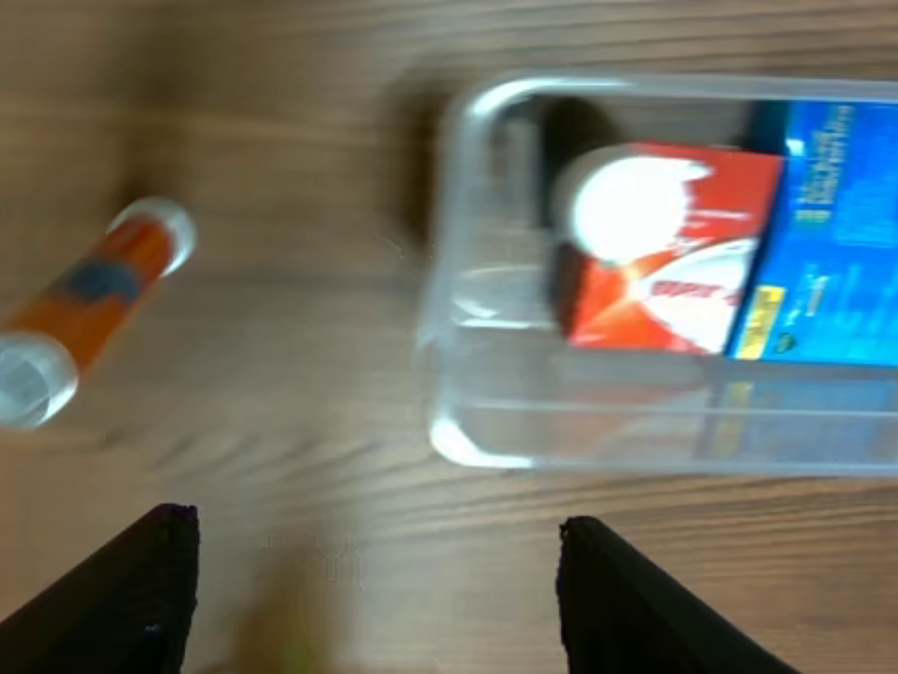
From the viewpoint of this photo, the container at (545, 404) is 26.4 centimeters away.
From the fingertips, the nearer of the white cap at (19, 373) and the blue cardboard box at (886, 161) is the white cap.
The left/right displacement of the container at (545, 404) relative to the tool tip is 6.7 centimeters right.
